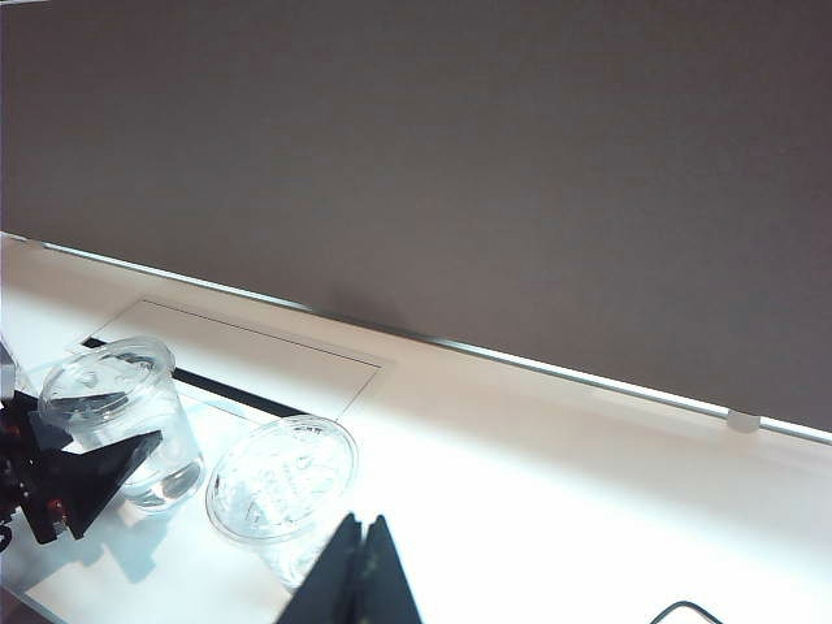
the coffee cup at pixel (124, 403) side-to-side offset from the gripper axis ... Left 22cm.
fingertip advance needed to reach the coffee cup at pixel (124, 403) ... 27cm.
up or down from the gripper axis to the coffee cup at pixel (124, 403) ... Down.
